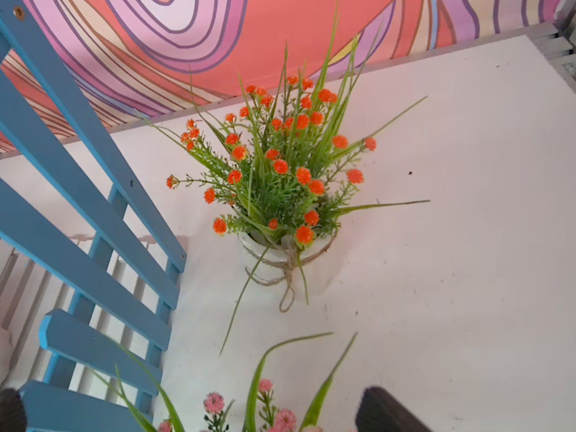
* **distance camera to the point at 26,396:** 0.155 m.
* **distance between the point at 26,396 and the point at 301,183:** 0.187 m.
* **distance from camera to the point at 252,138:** 0.257 m.
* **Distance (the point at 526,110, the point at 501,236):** 0.148 m.
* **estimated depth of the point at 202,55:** 0.472 m.
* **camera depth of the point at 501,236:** 0.371 m.
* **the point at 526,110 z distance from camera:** 0.439 m.
